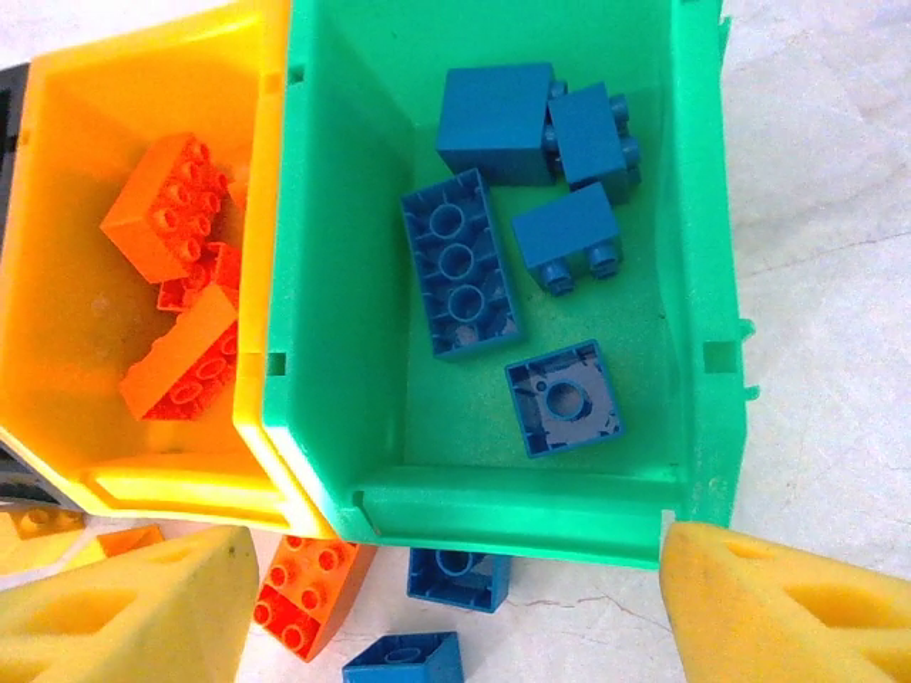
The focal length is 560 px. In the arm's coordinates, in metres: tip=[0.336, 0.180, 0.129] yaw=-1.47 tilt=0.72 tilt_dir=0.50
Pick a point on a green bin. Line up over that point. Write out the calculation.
Green bin: pixel (498, 520)
Going straight down, the gripper lands at: (539, 510)
Offset right in the image ≈ -0.013 m
Offset up in the image ≈ -0.004 m
Image right, in the arm's axes = (cos(yaw), sin(yaw)) = (cos(-1.47), sin(-1.47)) = (0.101, -0.995)
Image up, in the arm's axes = (-sin(yaw), cos(yaw)) = (0.995, 0.101)
Move = offset right × image right + offset up × image up = -0.013 × (0.101, -0.995) + (-0.004) × (0.995, 0.101) = (-0.005, 0.013) m
Goal = tip + move = (0.336, 0.180) + (-0.005, 0.013) = (0.331, 0.193) m
Length of the move = √((-0.005)² + 0.013²) = 0.014 m
Lined up already (within 0.02 m)? 0.014 < 0.02, so yes
